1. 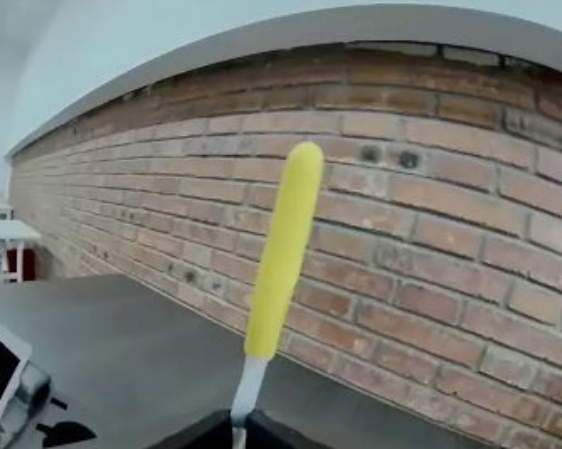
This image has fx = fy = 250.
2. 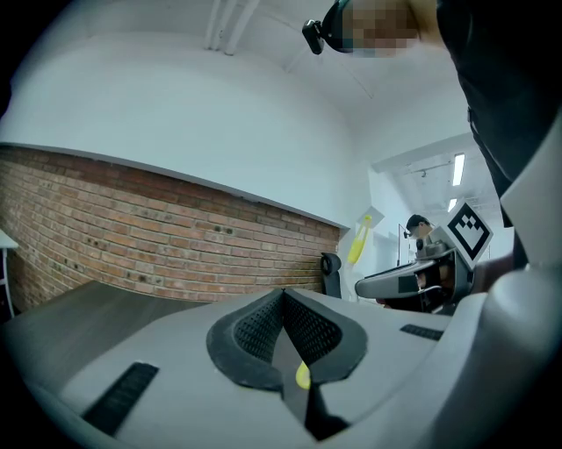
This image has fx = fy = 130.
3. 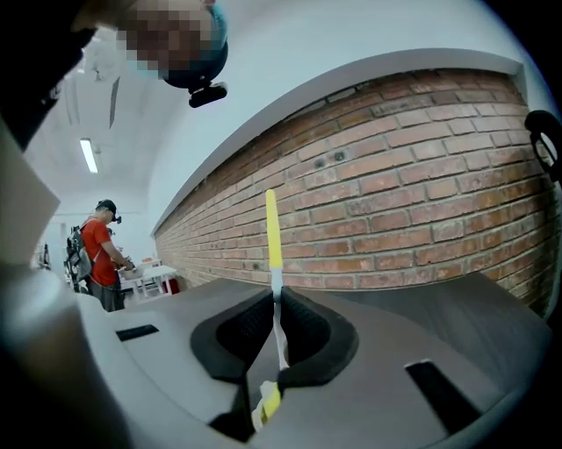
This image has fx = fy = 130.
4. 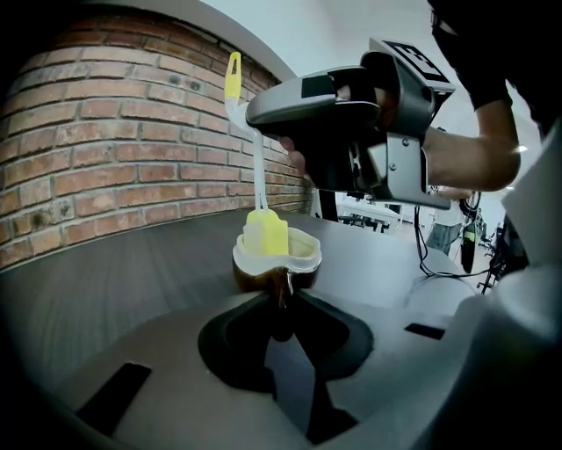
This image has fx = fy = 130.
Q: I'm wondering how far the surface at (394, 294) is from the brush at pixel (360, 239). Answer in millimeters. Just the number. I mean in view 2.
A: 90
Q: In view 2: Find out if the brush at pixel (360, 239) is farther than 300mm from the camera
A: No
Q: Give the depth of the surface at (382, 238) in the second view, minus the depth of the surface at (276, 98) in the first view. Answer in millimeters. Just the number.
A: 981
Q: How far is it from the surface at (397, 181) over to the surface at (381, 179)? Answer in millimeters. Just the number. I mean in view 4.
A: 11
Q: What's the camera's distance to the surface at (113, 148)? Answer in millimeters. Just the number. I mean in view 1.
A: 904
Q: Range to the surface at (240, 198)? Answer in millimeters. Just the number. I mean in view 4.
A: 552
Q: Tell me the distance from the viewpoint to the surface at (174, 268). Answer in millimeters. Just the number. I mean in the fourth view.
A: 164
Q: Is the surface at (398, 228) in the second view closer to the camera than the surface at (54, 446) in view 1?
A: No
